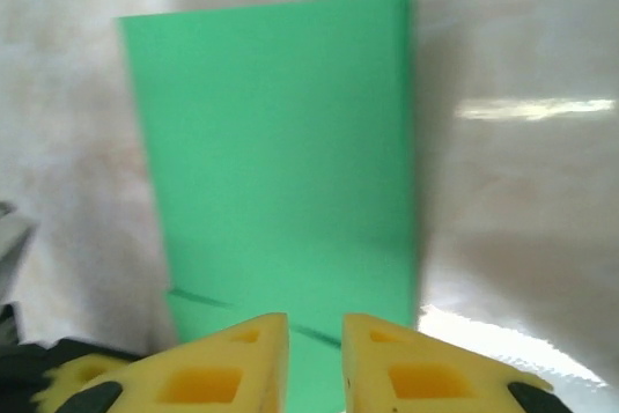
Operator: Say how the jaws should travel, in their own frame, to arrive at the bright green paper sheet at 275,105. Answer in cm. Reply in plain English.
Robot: Looks like 1.1 cm left, 3.2 cm up and 5.1 cm forward.
